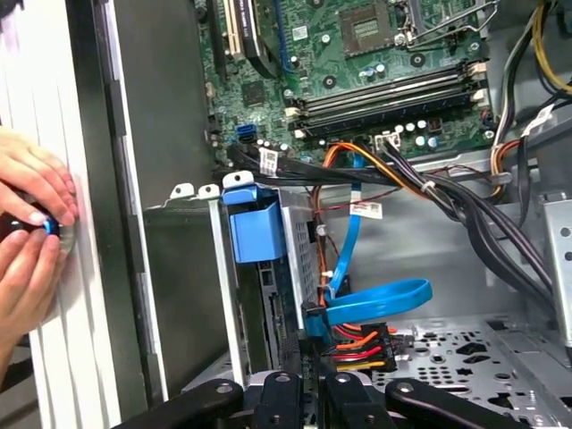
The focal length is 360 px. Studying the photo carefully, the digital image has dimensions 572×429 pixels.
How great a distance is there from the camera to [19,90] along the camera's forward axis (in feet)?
1.450

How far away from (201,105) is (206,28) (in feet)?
0.272

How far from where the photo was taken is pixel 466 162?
0.296 m

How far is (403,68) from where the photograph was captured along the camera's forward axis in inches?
11.80

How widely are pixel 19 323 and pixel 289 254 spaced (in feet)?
1.213

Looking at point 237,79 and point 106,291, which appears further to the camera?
point 237,79

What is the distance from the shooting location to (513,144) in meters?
0.255

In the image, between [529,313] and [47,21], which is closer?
[529,313]

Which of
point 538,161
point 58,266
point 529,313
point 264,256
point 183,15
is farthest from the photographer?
point 58,266

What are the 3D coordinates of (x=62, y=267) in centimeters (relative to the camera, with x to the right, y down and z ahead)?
(-25.7, 5.7, 40.7)

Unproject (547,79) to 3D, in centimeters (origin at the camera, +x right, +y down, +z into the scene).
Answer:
(18.7, -9.9, 24.9)

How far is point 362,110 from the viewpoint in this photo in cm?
30.5

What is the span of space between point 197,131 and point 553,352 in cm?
31.4

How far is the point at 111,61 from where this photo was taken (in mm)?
198

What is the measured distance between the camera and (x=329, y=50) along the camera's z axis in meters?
0.317

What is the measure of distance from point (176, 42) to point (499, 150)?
0.274m

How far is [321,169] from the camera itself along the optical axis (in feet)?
0.830
